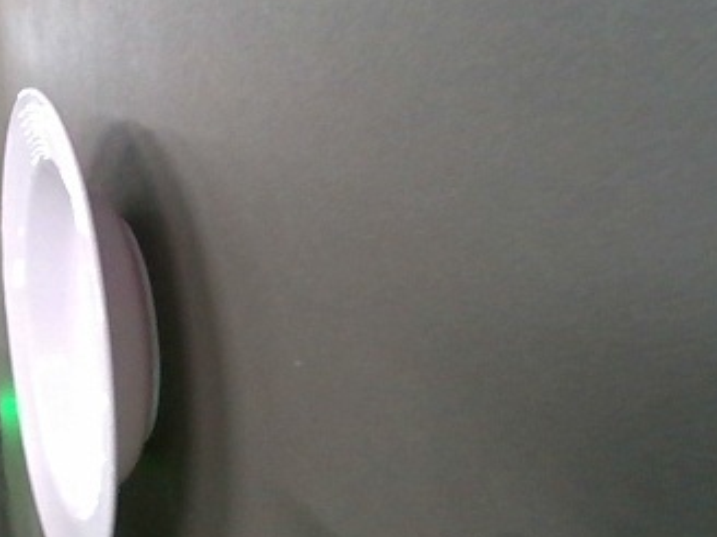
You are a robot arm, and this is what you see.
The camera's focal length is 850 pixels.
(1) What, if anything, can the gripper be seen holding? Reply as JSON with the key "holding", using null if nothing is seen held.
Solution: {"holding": null}
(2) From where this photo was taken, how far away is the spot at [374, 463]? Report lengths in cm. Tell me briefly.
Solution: Roughly 20.1 centimetres.
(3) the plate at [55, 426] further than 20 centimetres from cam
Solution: Yes.
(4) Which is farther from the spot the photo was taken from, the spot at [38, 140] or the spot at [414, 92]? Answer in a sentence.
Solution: The spot at [38, 140] sits farther back.
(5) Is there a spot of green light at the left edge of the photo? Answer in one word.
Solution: Yes
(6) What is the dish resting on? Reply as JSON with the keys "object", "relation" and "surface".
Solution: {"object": "white bowl", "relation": "on", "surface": "plain grey surface"}
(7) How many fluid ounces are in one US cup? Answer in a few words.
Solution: 8 fluid ounces
